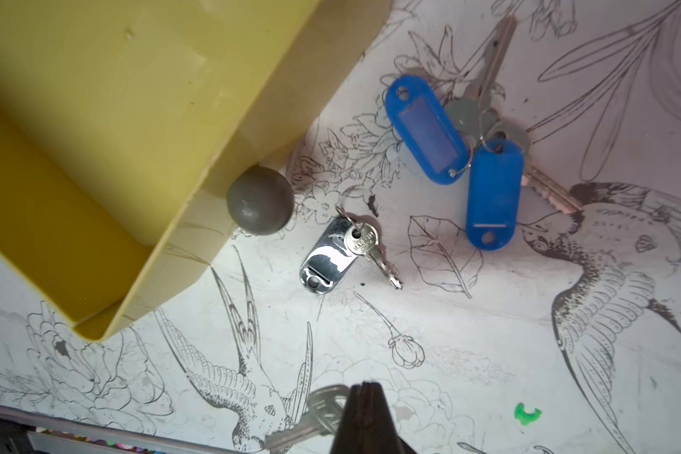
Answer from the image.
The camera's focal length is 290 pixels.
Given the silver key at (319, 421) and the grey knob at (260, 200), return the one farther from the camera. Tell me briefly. The silver key is more distant.
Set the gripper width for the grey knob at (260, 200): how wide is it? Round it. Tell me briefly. roughly 3 cm
